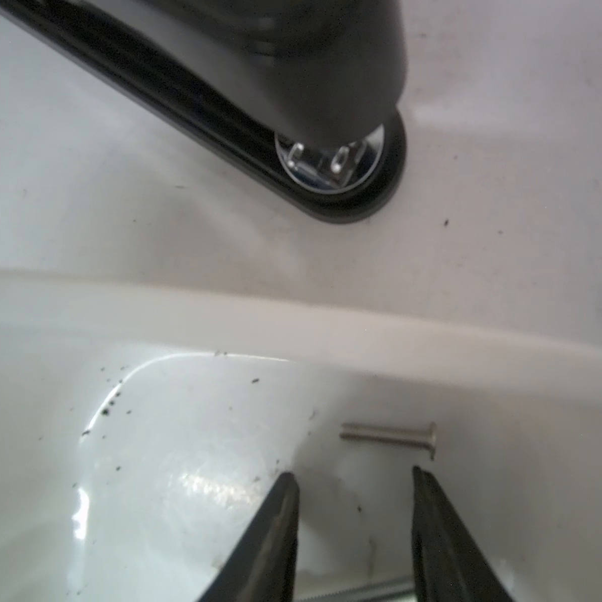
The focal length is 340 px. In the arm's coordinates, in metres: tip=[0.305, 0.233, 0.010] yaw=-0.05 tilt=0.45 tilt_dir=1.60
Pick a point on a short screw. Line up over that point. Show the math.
Short screw: pixel (389, 432)
Where the gripper would land: (348, 487)
Error right in the image ≈ 0.011 m
Error up in the image ≈ 0.016 m
Image right, in the arm's axes = (cos(yaw), sin(yaw)) = (cos(-0.05), sin(-0.05)) = (0.999, -0.050)
Image up, in the arm's axes = (-sin(yaw), cos(yaw)) = (0.050, 0.999)
Move = error right * image right + error up * image up = 0.011 * (0.999, -0.050) + 0.016 * (0.050, 0.999) = (0.012, 0.015) m
Target = tip + move = (0.305, 0.233) + (0.012, 0.015) = (0.317, 0.248) m
Length of the move = sqrt(0.012^2 + 0.015^2) = 0.019 m
Lined up before the move (within 0.02 m)? 0.019 < 0.02, so yes
